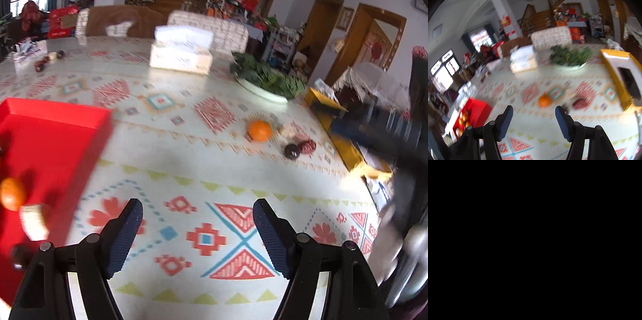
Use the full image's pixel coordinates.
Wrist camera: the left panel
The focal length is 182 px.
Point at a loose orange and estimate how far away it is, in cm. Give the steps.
Pixel: (259, 130)
Edge pixels: (259, 141), (261, 120)
Span in the image = √((261 − 259)² + (141 − 120)²) = 21 px
True span ≈ 3.2 cm
Depth = focal length × true span / span in the image = 182 × 3.2 / 21 = 27.7 cm
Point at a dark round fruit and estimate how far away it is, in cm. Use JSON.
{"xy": [291, 150], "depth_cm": 25.2}
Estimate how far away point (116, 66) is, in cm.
35.6
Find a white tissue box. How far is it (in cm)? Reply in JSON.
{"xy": [181, 55], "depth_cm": 35.8}
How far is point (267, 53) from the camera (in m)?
3.34
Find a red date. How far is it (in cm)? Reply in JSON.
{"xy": [308, 145], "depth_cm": 26.9}
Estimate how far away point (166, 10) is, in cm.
270.9
